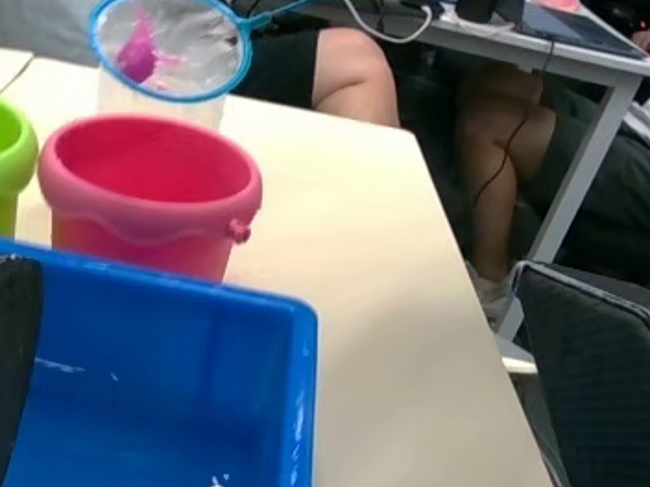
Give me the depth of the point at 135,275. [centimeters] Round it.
Its depth is about 28 cm.
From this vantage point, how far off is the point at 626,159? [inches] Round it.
Approximately 51 in.
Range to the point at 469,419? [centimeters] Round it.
Close to 39 cm.
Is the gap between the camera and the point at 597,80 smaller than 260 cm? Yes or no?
yes
